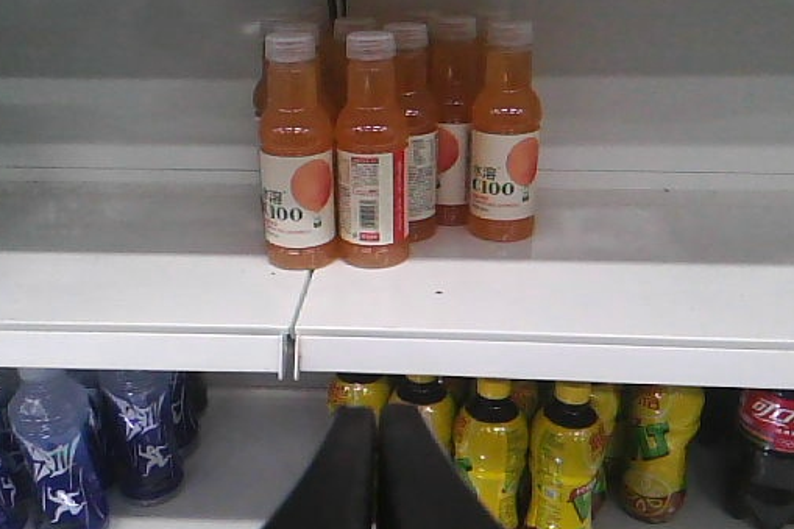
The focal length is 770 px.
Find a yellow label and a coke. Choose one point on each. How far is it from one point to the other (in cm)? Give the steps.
Yellow label: at (565, 456), depth: about 67.7 cm
Coke: at (779, 425), depth: about 72.9 cm
Offset in the image plane: about 21.3 cm
Depth offset = 72.9 - 67.7 = 5.2 cm
Total distance = sqrt(offset in the image plane^2 + depth offset^2) = sqrt(21.3^2 + 5.2^2) = 21.9 cm
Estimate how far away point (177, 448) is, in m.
0.851
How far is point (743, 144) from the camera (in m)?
0.830
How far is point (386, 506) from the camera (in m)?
0.094
